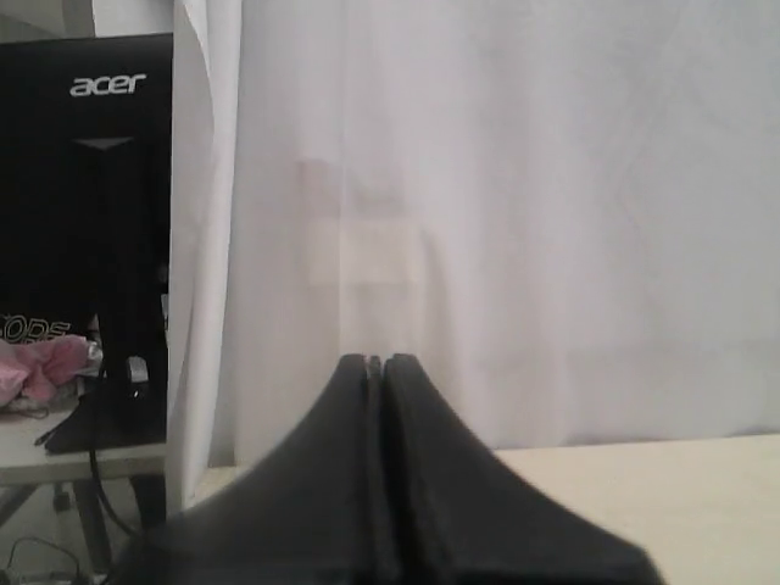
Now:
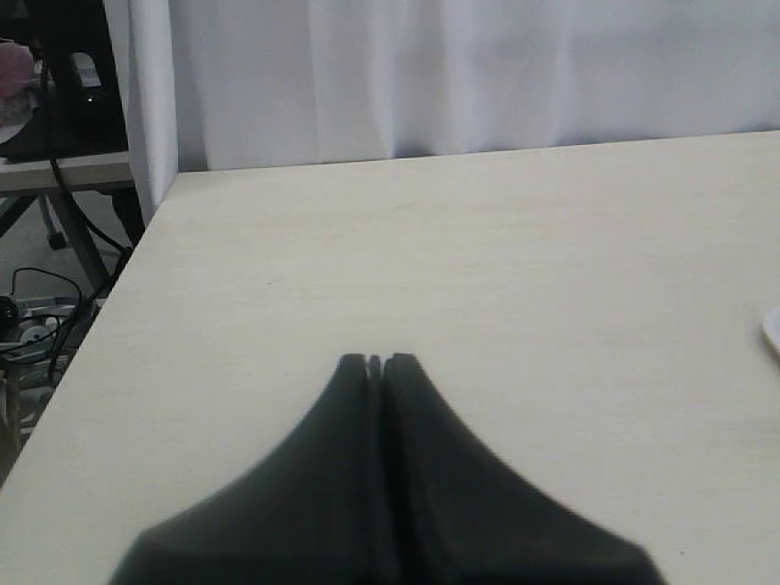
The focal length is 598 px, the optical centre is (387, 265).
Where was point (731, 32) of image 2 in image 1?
[708, 347]
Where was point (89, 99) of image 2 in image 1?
[135, 393]
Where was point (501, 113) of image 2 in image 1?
[510, 415]
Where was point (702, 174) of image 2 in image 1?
[706, 482]
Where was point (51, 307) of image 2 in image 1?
[46, 582]
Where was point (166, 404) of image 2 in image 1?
out of view
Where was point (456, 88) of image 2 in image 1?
[467, 393]
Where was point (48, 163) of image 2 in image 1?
[87, 456]
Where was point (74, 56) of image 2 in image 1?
[130, 360]
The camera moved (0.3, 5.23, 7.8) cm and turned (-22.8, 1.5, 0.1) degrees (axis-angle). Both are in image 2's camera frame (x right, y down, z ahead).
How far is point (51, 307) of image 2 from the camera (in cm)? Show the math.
In image 1: (46, 582)
Lens distortion: small
Corrected for the turn = (46, 582) rotated by (22.8, -1.5, -0.1) degrees = (66, 322)
Disparity in x = 66 - 51 = 15 px
Pixels from centre = 66 - 387 = -321 px
Depth = (focal length · move right - pixels from centre · move ahead) / disparity = (598 · 0.3 - (-321) · 7.8) / 15 = (179.4 - (-2503.8)) / 15 = 2683.2 / 15 = 178.9 cm
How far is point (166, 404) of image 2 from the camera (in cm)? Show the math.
In image 1: out of view, so can't triangulate
Depth ≈ 38.8 cm
